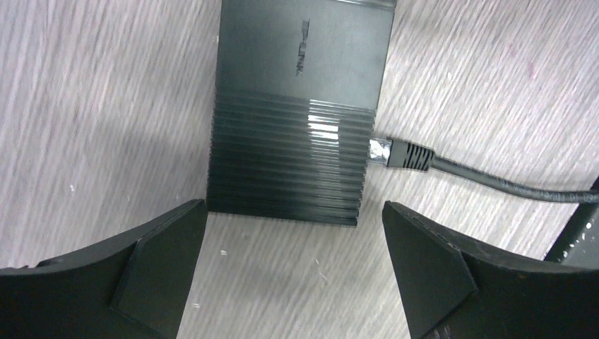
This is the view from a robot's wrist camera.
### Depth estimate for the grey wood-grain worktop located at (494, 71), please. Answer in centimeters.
15.1 cm from the camera.

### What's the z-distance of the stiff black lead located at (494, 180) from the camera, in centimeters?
Roughly 16.0 cm.

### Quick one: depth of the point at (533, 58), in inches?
It's roughly 6.0 in from the lens.

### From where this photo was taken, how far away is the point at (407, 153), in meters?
0.139 m, roughly.

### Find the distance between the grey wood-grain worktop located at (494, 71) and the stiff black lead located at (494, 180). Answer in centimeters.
5.6 cm

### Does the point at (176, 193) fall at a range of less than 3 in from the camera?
no

